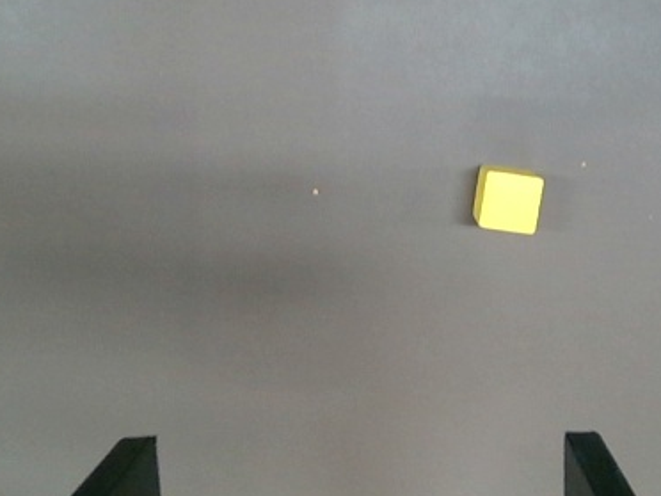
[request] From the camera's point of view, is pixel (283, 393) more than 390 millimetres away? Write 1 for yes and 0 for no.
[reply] 1
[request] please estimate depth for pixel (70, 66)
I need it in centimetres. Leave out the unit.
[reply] 63
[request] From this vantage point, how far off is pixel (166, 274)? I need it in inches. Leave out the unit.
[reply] 27
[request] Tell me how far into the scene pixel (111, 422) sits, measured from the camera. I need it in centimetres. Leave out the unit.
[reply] 72
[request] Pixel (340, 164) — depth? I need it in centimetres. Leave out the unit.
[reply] 63
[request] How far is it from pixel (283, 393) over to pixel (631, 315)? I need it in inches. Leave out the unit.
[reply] 14
